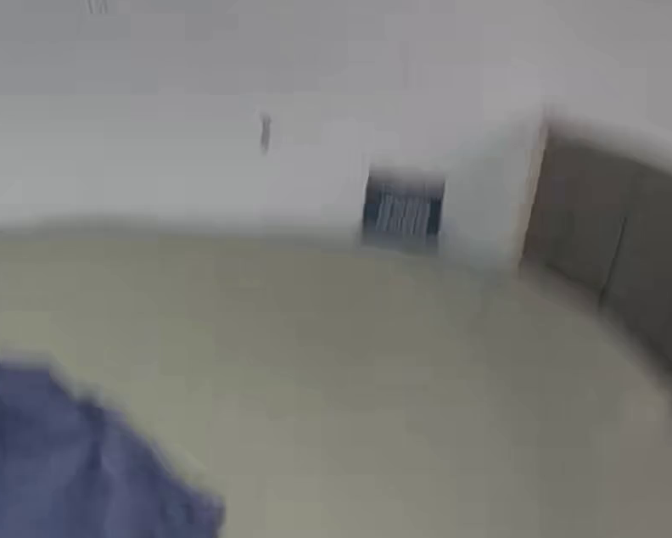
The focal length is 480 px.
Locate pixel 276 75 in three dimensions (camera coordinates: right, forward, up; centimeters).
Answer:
(-9.5, 98.3, 40.6)

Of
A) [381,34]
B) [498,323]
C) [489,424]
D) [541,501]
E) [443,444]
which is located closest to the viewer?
[541,501]

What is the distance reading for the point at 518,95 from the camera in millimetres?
1077

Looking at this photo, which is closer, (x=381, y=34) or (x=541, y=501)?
(x=541, y=501)

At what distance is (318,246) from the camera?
1105 mm

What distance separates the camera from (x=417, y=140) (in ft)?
3.520

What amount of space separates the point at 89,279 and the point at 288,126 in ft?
1.770

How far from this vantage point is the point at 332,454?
1.304 ft

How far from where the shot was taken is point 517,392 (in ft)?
1.882

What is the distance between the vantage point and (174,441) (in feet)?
1.196

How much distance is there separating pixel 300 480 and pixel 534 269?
817 millimetres

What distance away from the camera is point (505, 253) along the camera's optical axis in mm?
1181

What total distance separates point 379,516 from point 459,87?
37.65 inches

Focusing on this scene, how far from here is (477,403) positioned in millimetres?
532

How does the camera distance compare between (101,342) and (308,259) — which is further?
(308,259)

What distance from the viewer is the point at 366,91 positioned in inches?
40.40

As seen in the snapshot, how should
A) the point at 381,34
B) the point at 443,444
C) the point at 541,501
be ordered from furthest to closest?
1. the point at 381,34
2. the point at 443,444
3. the point at 541,501

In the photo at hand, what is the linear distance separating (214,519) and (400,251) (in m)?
0.898

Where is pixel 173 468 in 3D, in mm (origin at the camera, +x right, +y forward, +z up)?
(-122, 333, -152)

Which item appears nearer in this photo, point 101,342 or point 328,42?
point 101,342

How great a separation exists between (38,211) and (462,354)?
912mm

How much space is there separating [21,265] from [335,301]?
0.536 m

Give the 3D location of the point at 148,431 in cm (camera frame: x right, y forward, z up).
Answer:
(-15.7, 36.8, -13.5)
